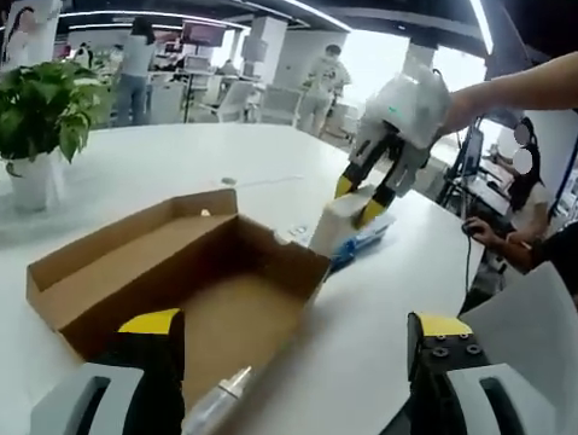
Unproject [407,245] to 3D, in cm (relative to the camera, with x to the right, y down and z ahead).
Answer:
(28.6, 7.0, 57.2)

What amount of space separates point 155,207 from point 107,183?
0.23 meters

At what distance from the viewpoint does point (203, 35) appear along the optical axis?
260.3 cm

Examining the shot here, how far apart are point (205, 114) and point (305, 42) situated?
13.312 feet

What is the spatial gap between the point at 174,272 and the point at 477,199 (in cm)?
106.4

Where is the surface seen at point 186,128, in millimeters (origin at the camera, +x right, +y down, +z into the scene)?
(-432, -370, 971)

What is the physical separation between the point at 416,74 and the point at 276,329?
334mm

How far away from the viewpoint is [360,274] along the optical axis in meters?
0.45

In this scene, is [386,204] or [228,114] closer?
[386,204]

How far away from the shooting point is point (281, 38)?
18.706 feet

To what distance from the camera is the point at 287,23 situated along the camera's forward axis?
5.50m

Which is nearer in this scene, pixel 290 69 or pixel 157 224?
pixel 157 224

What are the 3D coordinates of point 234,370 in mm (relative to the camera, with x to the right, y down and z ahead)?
(-61, 172, 247)

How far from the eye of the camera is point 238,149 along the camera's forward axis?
2.850 ft

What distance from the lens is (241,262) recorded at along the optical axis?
39.0 cm

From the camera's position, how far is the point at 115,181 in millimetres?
510

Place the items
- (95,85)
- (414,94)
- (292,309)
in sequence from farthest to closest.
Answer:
(95,85)
(292,309)
(414,94)

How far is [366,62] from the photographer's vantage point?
4841 millimetres

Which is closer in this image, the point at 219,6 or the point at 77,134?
the point at 77,134

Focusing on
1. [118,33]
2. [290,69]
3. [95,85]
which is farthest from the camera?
[290,69]

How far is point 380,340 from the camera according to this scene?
32.9 centimetres

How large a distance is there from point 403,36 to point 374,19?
75.6 centimetres

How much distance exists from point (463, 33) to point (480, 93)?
4.96 metres
